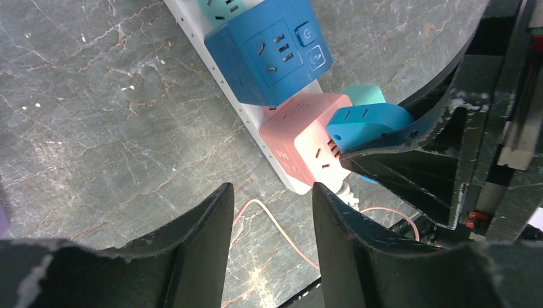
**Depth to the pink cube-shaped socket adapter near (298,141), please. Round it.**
20 cm

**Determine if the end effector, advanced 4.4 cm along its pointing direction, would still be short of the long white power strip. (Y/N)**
Y

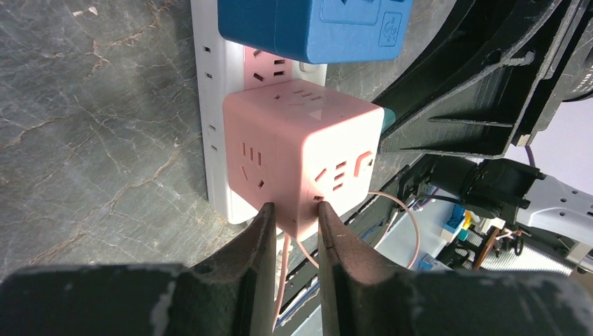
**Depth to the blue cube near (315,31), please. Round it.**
10 cm

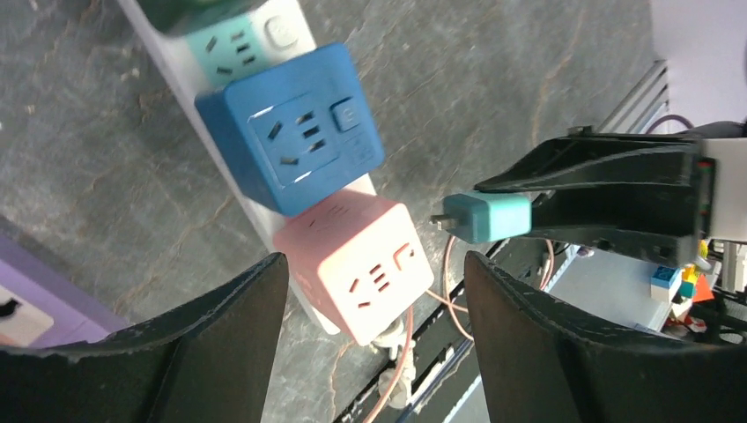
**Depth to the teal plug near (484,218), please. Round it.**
23 cm

